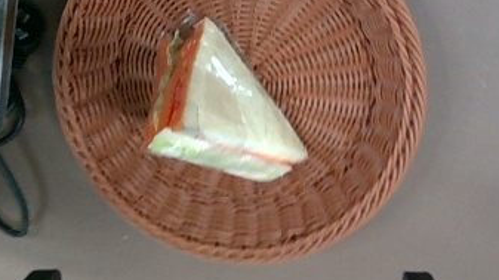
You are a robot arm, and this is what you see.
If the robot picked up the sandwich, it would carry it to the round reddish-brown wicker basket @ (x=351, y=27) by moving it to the right in the frame.
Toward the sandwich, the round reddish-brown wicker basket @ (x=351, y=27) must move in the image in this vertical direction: down.
